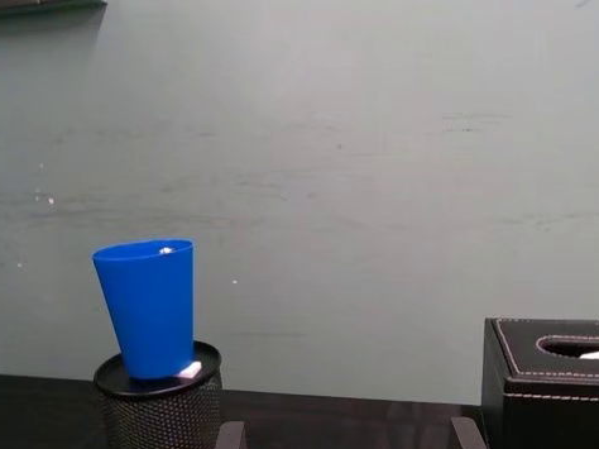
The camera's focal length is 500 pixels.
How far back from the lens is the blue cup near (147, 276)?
29.1 cm
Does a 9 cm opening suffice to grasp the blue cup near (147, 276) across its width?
yep
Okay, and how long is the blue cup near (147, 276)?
9.3 cm
